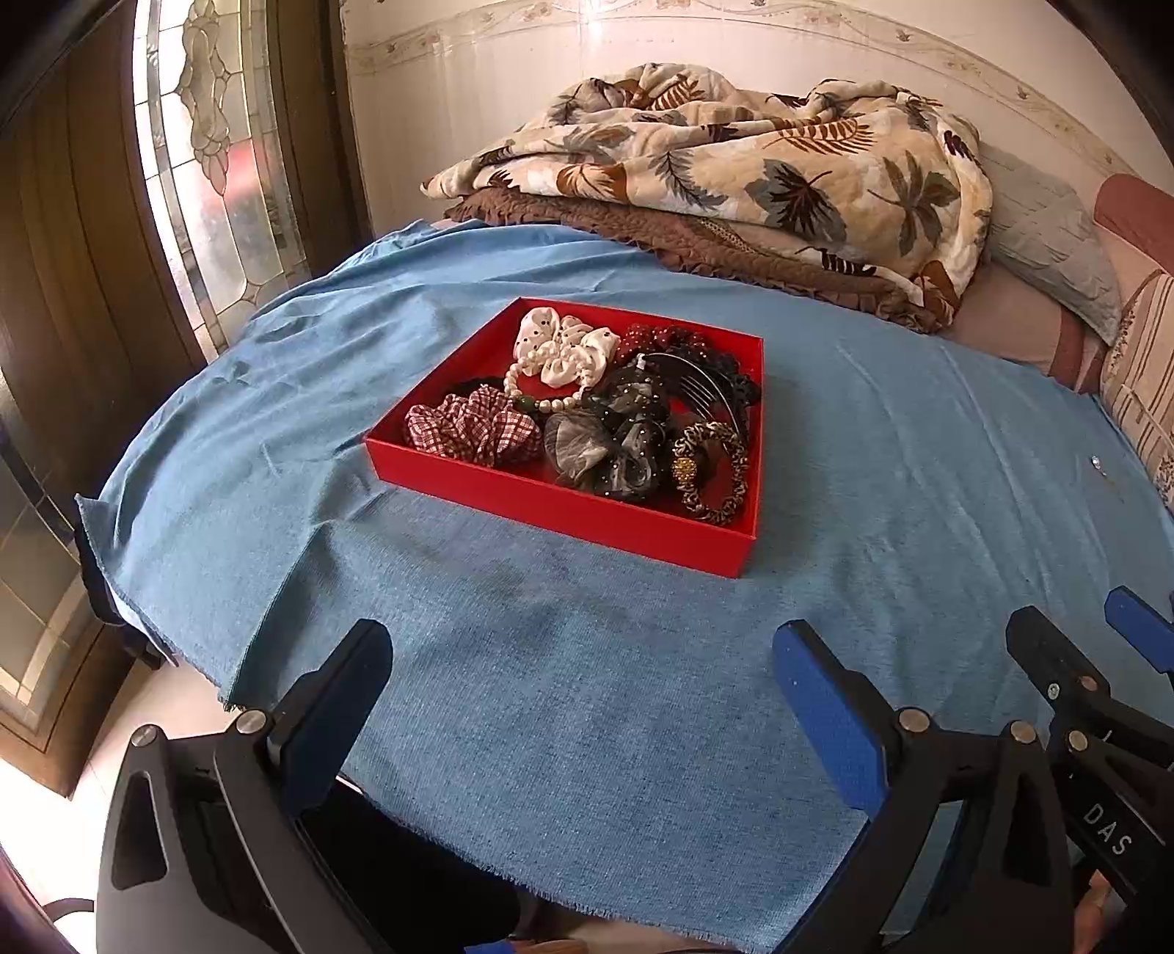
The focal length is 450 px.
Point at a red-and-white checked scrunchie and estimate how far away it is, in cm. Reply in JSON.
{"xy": [478, 428], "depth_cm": 26.2}
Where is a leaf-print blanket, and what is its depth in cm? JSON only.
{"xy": [845, 177], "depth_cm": 40.8}
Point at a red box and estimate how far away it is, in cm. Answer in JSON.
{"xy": [658, 531], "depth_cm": 22.6}
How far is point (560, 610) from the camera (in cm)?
21.5
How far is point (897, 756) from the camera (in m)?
0.05
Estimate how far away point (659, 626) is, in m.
0.21
